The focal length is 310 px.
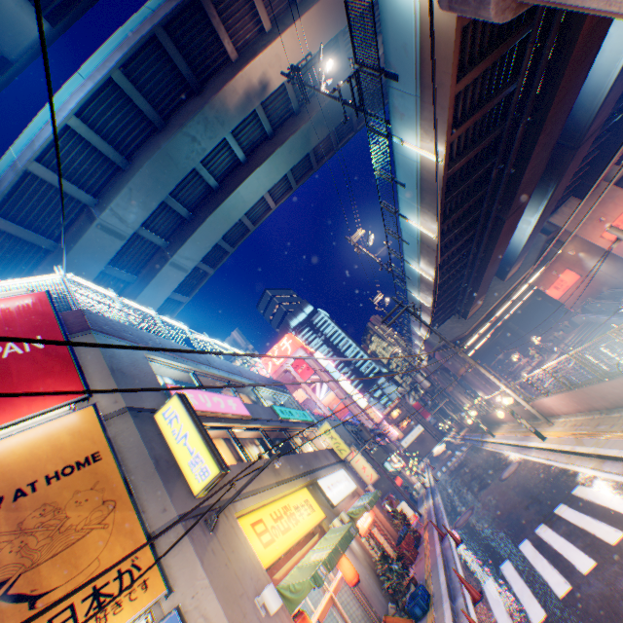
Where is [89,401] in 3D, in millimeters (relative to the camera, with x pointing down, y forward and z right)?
(2229, 7711, -5506)

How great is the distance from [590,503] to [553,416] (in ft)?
28.8

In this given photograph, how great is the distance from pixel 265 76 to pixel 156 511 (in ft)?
72.8

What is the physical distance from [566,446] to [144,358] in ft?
50.1

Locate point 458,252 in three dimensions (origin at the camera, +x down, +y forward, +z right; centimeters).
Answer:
(-380, 2009, 951)

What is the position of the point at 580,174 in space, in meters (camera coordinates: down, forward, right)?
(-12.82, 29.20, 25.23)

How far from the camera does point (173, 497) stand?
6.81 meters

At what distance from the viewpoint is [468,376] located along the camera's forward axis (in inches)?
1173

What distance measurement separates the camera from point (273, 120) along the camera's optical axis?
22.7m

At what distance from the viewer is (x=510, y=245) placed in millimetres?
26266

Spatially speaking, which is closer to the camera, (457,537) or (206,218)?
(457,537)

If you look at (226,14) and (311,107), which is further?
(311,107)

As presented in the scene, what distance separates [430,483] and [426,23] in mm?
35354

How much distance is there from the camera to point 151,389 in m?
3.41

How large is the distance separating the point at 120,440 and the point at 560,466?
14024mm

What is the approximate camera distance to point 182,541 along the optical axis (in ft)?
20.5

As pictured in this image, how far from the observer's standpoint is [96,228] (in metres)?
18.2

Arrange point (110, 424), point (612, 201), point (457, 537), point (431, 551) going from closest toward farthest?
point (110, 424), point (457, 537), point (431, 551), point (612, 201)

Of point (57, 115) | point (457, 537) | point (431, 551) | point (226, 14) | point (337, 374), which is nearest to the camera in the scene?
point (457, 537)

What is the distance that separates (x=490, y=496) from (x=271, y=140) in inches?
1012

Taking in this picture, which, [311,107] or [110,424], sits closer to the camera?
[110,424]

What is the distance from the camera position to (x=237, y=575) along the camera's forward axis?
21.4ft

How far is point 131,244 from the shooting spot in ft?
71.8
